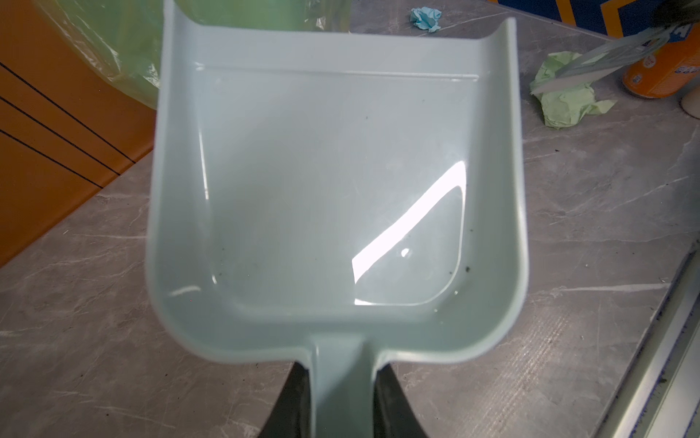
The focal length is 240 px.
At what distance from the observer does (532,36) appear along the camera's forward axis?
0.451 metres

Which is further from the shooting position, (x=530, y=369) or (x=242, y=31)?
(x=530, y=369)

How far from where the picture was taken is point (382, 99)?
0.320ft

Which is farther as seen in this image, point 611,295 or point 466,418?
point 611,295

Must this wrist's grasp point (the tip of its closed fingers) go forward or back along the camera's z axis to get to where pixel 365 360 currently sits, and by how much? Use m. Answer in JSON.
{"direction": "back", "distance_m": 0.018}

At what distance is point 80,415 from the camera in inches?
11.88

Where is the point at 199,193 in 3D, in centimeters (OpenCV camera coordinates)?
(-5.6, -0.8, 9.7)

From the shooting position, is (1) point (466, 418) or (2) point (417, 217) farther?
(1) point (466, 418)

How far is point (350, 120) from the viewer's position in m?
0.098

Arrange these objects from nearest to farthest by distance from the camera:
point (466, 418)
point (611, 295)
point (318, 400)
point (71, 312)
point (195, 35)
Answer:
point (318, 400) → point (195, 35) → point (466, 418) → point (611, 295) → point (71, 312)

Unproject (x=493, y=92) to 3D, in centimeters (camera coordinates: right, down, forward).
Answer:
(5.9, -4.4, 9.5)

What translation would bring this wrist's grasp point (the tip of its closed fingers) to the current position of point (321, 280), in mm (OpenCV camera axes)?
(-8, -26, 5)

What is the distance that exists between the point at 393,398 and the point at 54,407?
48.6 cm

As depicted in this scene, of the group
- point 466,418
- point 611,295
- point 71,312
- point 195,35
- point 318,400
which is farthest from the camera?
point 71,312

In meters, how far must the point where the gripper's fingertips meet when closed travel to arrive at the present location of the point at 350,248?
0.039

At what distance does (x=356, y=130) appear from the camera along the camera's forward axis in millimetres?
98

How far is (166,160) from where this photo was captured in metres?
0.087

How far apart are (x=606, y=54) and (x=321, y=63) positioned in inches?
15.58

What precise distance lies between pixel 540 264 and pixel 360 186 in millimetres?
309

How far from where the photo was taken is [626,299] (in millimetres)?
267

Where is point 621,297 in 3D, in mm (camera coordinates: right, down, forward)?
(306, 84, 267)

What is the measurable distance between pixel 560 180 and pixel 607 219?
0.065 metres

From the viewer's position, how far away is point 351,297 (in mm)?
98

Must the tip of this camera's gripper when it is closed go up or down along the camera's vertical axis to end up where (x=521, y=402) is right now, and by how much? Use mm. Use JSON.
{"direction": "down", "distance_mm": 124}

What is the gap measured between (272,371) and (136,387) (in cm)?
17.7

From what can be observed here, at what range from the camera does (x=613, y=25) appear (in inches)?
18.30

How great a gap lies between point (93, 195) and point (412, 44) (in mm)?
641
